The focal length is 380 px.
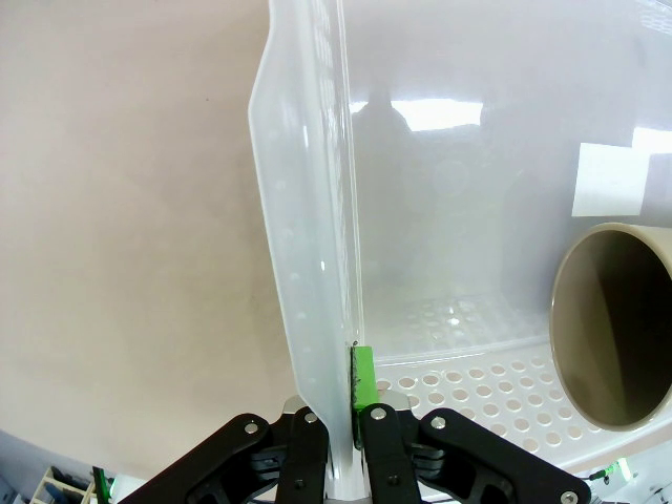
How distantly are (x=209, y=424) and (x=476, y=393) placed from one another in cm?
17.7

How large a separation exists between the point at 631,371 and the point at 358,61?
0.201 metres

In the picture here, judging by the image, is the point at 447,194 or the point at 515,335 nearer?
the point at 447,194

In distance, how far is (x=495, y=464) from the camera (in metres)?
0.075

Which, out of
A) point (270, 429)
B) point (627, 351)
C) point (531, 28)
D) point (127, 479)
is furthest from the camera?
point (127, 479)

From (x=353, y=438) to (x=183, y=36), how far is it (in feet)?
0.530

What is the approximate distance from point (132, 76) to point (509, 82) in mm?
164

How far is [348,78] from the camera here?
136mm

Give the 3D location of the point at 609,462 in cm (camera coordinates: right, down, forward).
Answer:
(27.9, 20.9, 27.2)

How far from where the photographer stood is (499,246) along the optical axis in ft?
0.555

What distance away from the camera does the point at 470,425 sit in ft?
0.291

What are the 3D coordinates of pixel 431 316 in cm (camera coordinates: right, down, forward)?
(4.8, 3.0, 18.7)

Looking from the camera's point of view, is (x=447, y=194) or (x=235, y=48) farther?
(x=447, y=194)

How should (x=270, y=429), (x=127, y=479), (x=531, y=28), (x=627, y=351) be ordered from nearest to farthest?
(x=270, y=429) → (x=531, y=28) → (x=627, y=351) → (x=127, y=479)

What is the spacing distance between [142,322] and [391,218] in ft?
0.492

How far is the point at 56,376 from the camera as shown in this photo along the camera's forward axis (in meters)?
0.229

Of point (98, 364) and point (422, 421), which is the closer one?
point (422, 421)

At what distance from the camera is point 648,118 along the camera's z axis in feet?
0.461

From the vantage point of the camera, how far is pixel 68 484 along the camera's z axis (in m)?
2.361

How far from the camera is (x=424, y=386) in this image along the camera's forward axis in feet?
0.609

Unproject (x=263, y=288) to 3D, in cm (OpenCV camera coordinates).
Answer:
(-3.6, 1.5, 18.5)

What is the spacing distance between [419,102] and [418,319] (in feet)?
0.345

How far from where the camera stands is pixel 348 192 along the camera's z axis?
15.5 cm
